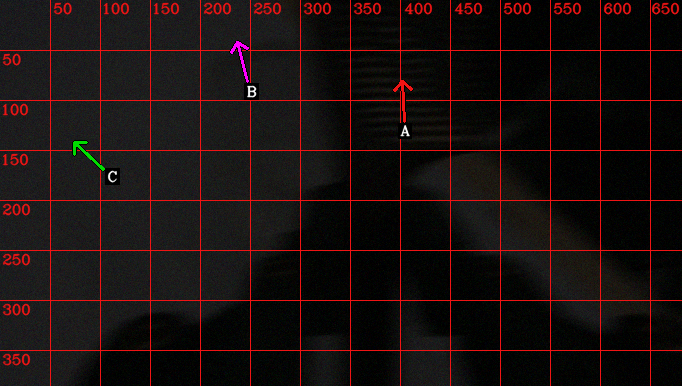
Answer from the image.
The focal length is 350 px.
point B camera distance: 37.5 cm.
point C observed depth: 25.6 cm.
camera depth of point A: 7.9 cm.
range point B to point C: 19.2 cm.
